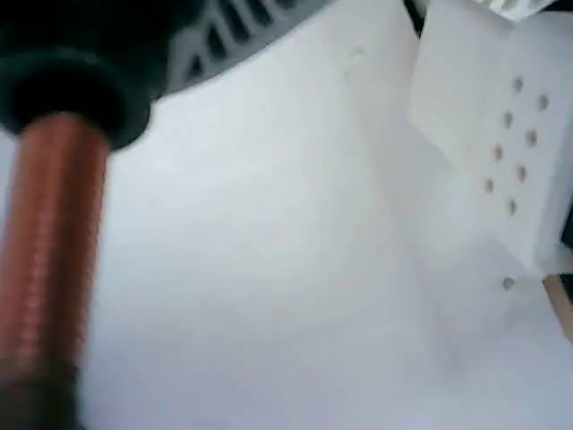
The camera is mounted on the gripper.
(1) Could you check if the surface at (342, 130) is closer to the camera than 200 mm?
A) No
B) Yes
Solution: A
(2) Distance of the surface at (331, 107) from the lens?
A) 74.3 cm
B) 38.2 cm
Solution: B
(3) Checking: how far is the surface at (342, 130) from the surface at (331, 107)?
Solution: 2.5 cm
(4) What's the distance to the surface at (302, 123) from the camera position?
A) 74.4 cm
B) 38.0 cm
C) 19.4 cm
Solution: B
